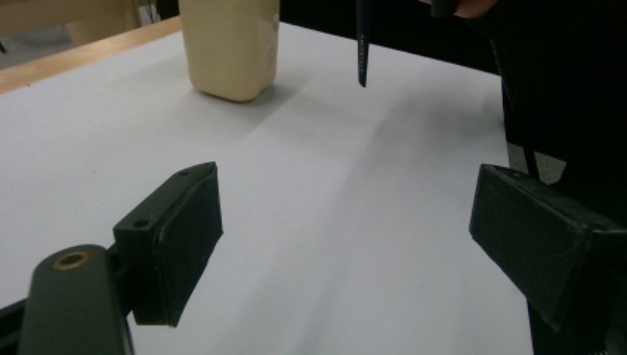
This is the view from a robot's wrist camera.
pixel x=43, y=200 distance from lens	23.0 centimeters.
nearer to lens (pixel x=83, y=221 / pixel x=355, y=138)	Pixel x=83, y=221.
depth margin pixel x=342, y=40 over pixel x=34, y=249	34.4 centimeters.
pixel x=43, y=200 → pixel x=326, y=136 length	23.9 centimeters.
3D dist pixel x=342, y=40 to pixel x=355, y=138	28.4 centimeters.
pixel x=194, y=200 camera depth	8.0 centimeters.
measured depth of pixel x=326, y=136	33.1 centimeters.
